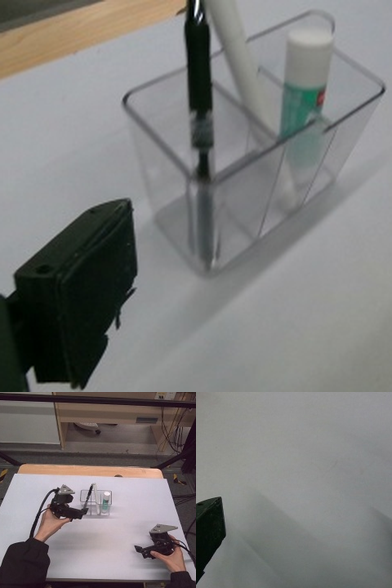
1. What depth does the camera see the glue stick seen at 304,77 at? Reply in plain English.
The glue stick seen at 304,77 appears at a camera distance of 205 mm.
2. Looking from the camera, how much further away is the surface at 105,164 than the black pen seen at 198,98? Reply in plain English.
The camera's distance to the surface at 105,164 is greater than its distance to the black pen seen at 198,98 by 99 mm.
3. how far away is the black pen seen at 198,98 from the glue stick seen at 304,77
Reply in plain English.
distance from the glue stick seen at 304,77 to the black pen seen at 198,98 is roughly 78 mm
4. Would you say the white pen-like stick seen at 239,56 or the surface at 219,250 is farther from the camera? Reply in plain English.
From the camera's viewpoint, the farther of the white pen-like stick seen at 239,56 and the surface at 219,250 is the surface at 219,250.
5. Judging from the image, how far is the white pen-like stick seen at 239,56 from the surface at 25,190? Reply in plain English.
Straight-line distance, the white pen-like stick seen at 239,56 to the surface at 25,190: 172 mm.
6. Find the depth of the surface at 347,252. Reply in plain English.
The picture puts the surface at 347,252 at a depth of 224 mm.
